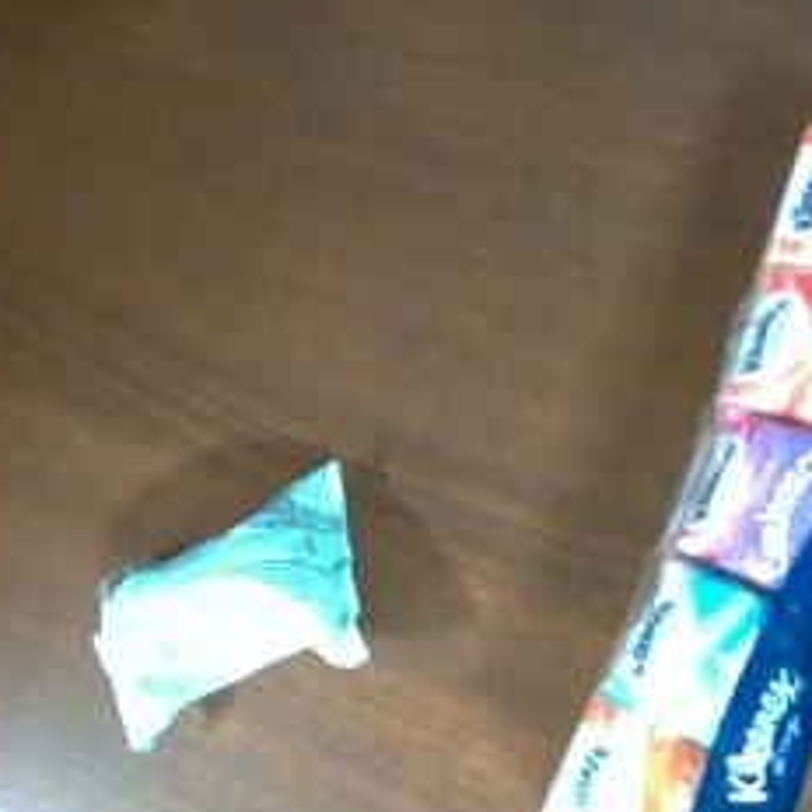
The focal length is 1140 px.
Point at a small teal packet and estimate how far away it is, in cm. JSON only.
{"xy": [211, 610], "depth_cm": 43.8}
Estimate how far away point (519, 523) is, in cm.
45.4
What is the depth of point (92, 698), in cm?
48.8
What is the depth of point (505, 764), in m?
0.44
